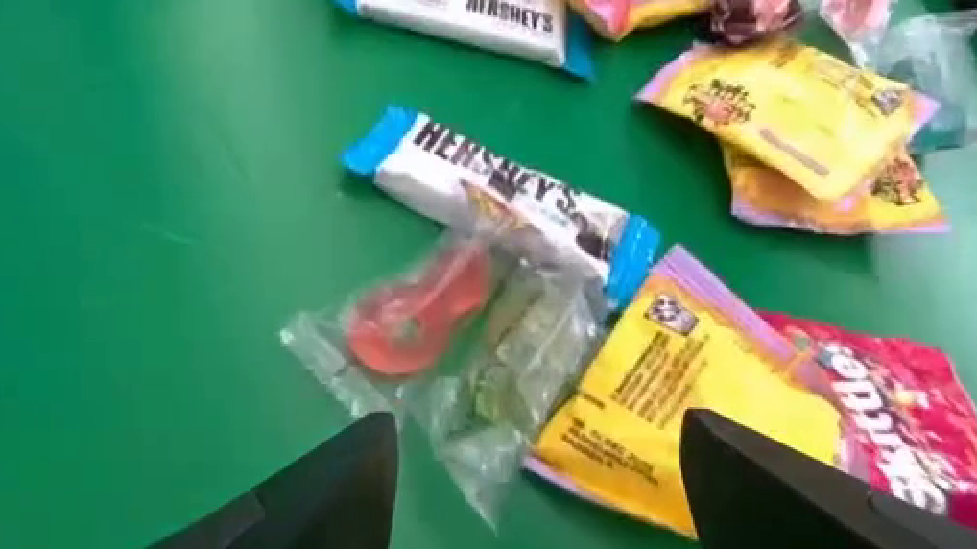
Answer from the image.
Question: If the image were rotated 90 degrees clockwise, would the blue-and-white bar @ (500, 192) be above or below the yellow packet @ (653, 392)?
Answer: above

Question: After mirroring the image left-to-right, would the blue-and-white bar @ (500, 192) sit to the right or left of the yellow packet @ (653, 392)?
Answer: right

